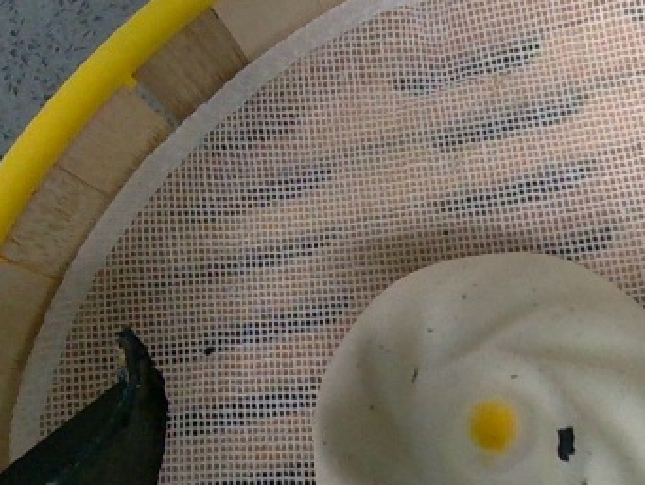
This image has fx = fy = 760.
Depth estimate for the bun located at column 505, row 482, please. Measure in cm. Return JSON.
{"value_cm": 9.2}
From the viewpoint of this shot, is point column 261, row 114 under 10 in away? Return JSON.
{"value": true}
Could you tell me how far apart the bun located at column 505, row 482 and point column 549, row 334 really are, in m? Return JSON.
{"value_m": 0.020}
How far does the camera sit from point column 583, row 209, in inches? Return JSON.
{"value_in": 5.2}
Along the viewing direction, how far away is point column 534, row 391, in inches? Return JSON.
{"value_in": 3.7}
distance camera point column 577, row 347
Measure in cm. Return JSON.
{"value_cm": 9.8}
